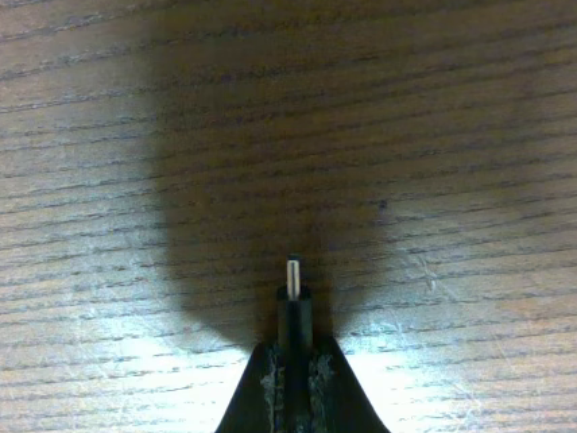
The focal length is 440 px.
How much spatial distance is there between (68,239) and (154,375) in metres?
0.036

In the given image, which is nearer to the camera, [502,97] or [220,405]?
[502,97]

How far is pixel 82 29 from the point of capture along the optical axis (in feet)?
0.239

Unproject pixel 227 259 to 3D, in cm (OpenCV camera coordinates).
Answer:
(-1.2, 0.9, 8.7)

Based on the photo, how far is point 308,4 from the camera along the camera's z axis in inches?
2.78

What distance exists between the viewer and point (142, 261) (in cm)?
8.8

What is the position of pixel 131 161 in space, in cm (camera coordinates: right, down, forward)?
(-2.9, -1.0, 8.1)

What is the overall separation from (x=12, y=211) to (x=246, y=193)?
0.047 m

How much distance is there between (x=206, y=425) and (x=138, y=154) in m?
0.065

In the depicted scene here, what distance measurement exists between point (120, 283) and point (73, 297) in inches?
0.44

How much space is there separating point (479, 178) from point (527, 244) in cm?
1.8

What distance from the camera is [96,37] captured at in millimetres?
73

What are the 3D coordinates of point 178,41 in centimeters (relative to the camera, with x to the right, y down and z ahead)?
(-1.8, -2.9, 7.3)

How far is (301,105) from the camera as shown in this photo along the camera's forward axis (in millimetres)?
76

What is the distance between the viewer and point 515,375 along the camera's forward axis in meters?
0.096

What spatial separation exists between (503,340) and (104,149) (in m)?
0.089

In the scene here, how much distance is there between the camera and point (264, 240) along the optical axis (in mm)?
85

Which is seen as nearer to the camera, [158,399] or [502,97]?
[502,97]

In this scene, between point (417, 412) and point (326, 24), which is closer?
point (326, 24)

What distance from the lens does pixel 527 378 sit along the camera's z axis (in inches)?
3.77

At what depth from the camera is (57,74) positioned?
0.075 metres
